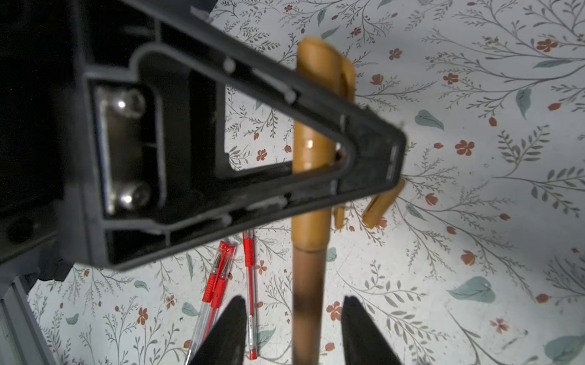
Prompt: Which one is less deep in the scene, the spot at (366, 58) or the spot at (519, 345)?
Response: the spot at (519, 345)

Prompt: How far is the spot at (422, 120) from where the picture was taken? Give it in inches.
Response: approx. 10.8in

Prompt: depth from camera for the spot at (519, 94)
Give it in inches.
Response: approx. 9.6in

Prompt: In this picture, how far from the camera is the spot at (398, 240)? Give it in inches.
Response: approx. 9.8in

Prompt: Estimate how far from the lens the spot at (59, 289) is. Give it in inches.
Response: approx. 16.1in

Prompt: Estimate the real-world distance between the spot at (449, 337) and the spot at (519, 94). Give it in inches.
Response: approx. 9.0in

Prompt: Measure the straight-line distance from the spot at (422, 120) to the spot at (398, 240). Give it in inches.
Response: approx. 5.0in

